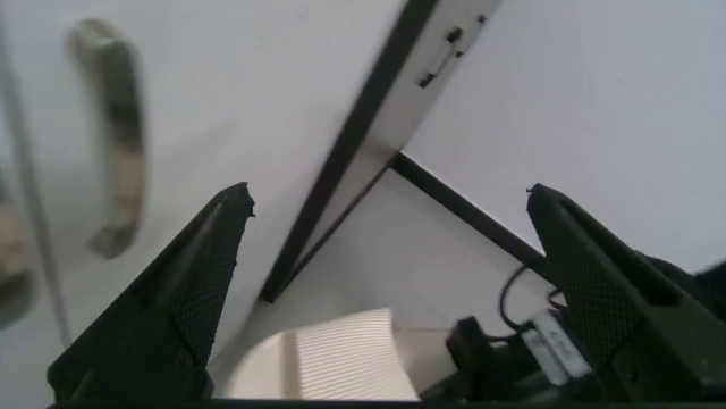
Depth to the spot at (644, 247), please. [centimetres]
123.8 centimetres.
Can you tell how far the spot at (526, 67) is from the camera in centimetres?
107.5 centimetres.
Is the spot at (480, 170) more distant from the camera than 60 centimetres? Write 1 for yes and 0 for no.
1
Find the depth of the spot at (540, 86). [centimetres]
113.7 centimetres.
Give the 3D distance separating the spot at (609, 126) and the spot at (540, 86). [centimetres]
24.7 centimetres.
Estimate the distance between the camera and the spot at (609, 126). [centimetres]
112.7 centimetres.
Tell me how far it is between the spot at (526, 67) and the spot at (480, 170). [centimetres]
33.5 centimetres.
